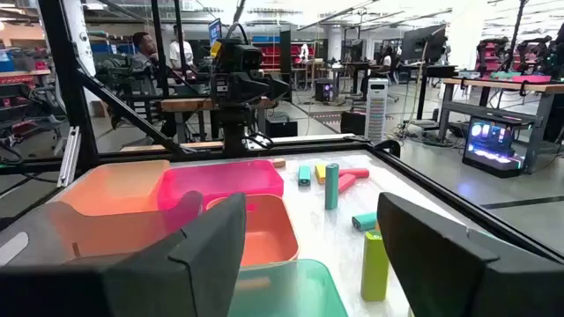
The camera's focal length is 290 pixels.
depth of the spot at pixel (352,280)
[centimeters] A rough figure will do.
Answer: 33 centimeters
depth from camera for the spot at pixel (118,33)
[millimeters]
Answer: 4231 millimeters
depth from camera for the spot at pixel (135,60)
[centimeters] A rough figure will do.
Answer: 238 centimeters
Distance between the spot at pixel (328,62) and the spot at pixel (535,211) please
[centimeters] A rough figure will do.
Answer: 318 centimeters
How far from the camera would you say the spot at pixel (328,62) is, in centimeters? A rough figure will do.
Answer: 426 centimeters
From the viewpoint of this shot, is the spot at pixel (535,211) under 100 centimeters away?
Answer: no
